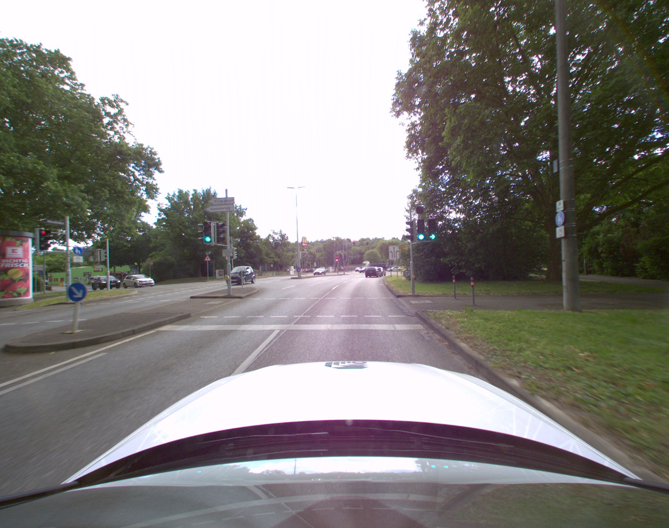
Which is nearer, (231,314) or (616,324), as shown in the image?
(616,324)

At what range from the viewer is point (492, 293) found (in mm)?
11823

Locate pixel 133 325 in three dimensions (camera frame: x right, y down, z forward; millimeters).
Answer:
(-4821, 1464, 6340)

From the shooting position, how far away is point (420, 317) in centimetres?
702

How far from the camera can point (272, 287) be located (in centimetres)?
1827

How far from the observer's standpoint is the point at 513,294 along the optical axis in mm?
11524

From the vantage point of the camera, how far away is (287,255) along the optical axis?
58149mm

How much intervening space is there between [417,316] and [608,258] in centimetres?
2584

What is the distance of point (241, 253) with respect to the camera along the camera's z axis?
4368cm

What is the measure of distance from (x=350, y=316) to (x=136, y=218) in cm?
3019

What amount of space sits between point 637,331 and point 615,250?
944 inches

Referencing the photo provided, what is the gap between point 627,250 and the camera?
62.5 feet

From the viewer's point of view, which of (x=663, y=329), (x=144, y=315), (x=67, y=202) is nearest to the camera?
(x=663, y=329)

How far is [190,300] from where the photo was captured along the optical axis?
11.5 meters

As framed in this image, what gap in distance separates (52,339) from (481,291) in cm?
1423

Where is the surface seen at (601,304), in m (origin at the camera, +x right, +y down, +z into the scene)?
(8.73, 1.32, 8.11)

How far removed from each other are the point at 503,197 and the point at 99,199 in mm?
28908

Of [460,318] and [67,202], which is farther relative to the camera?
[67,202]

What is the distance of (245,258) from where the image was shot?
47.5 meters

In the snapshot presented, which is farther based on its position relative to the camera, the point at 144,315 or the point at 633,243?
the point at 633,243

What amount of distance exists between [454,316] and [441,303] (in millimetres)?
2865

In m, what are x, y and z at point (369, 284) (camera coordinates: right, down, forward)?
(2.85, 1.61, 20.54)

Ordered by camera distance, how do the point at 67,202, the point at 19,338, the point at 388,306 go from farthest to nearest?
the point at 67,202, the point at 388,306, the point at 19,338
